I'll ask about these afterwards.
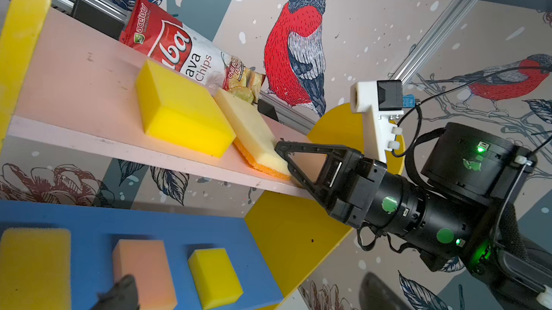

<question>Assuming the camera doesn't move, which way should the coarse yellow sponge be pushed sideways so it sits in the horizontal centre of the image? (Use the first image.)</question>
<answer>right</answer>
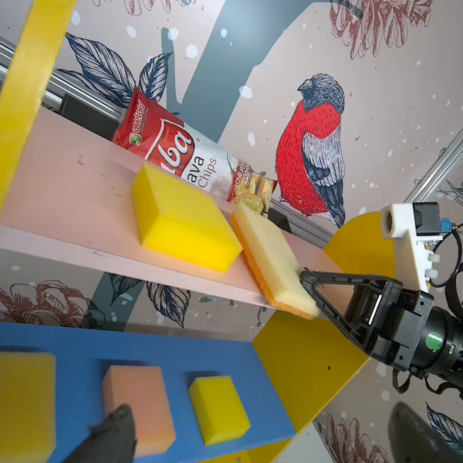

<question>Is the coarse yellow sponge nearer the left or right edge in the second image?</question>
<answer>left</answer>
